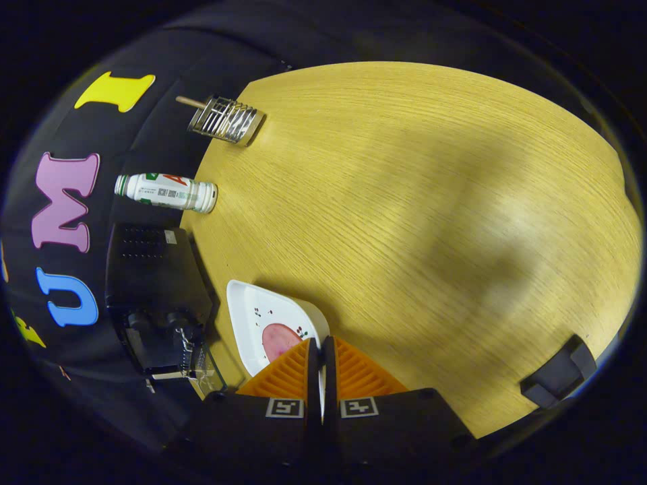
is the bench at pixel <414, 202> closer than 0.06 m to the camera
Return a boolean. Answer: false
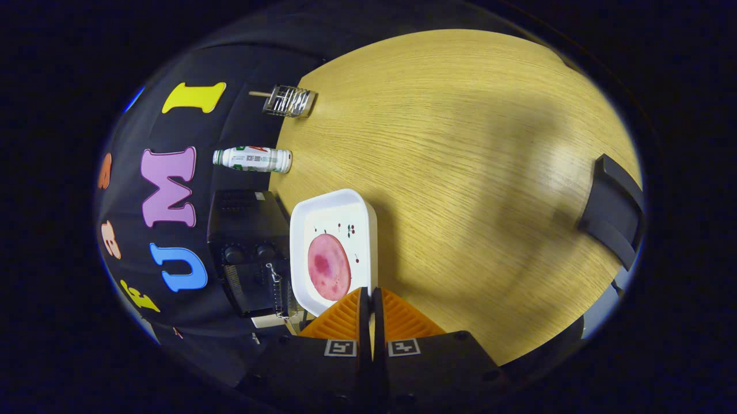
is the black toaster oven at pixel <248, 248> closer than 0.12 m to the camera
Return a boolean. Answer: false
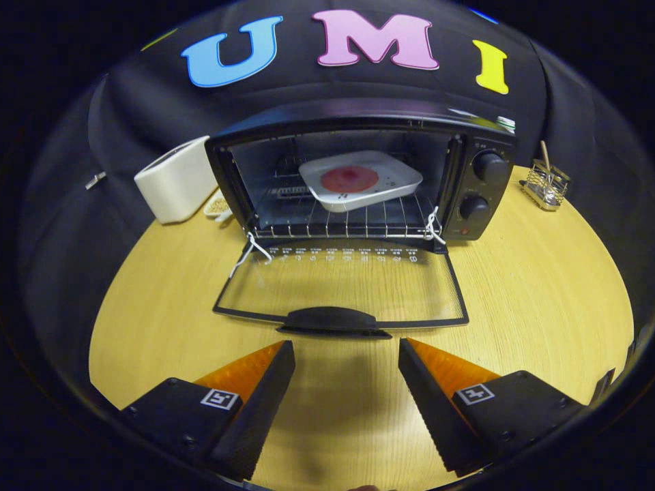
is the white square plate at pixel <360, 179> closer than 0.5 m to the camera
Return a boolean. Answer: true
